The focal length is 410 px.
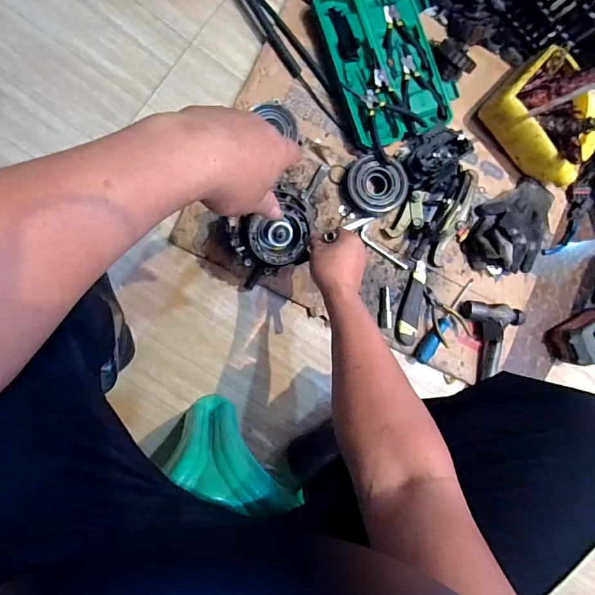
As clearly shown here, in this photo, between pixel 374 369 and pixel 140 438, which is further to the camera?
pixel 140 438

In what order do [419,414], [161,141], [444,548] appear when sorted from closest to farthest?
1. [161,141]
2. [444,548]
3. [419,414]

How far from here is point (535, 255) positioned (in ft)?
2.809

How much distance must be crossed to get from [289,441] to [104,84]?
72.3 cm

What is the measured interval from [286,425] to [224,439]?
7.59 inches

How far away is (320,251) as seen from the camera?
539mm

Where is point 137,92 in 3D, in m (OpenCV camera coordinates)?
(-0.285, -0.365, 0.711)

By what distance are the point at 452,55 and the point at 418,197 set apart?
0.265 metres

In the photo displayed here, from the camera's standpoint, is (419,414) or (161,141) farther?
(419,414)

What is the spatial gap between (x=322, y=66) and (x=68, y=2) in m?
0.463

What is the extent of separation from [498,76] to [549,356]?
1.947ft

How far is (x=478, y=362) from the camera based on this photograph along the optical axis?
854mm

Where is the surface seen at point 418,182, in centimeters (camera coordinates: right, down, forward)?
(22.8, -21.7, 78.1)

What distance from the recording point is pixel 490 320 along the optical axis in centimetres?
80.6

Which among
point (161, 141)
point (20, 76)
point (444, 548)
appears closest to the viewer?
point (161, 141)

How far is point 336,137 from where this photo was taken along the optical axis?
781 millimetres

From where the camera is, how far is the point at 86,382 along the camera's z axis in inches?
12.89

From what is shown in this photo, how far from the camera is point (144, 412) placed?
27.72 inches

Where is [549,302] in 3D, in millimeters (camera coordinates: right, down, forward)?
(537, 10, 897)

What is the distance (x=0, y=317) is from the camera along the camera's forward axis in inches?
7.02

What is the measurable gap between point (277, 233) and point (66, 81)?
49.1 centimetres

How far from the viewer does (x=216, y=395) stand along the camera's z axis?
0.734 m
